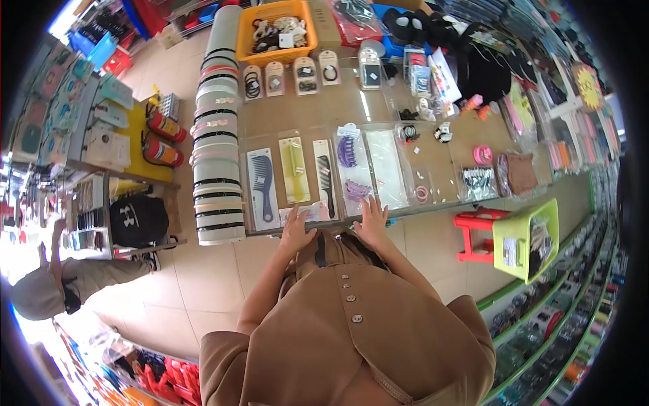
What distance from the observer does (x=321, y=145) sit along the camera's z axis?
0.652 meters

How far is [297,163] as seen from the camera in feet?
2.099

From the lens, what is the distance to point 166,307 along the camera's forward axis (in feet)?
4.191

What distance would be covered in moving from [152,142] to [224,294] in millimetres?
1181

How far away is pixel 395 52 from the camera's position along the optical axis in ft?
1.940

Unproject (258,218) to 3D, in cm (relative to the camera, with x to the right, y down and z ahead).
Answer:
(-17.7, 4.7, 63.4)

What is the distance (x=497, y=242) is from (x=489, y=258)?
0.476m

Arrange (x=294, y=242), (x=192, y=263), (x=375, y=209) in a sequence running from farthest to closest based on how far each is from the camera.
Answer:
1. (x=192, y=263)
2. (x=375, y=209)
3. (x=294, y=242)

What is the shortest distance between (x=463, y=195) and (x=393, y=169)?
31.3 centimetres

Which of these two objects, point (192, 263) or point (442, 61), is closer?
point (442, 61)

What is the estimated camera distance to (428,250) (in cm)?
136.2

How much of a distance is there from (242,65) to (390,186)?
68.6cm

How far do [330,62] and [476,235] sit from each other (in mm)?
1875

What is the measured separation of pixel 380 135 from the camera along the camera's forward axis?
2.127 feet

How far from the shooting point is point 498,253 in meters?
0.819

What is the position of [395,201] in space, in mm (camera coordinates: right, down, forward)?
(259, -6, 639)

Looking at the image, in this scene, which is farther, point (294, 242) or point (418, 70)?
point (418, 70)

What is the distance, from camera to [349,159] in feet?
2.056

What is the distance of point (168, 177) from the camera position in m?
1.285

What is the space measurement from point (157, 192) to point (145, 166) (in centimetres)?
21.4

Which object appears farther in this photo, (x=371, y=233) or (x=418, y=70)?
(x=418, y=70)

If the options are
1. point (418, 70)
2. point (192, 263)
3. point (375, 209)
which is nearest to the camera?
point (375, 209)

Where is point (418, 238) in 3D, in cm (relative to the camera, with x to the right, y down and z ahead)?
(73.3, 25.2, 134.6)
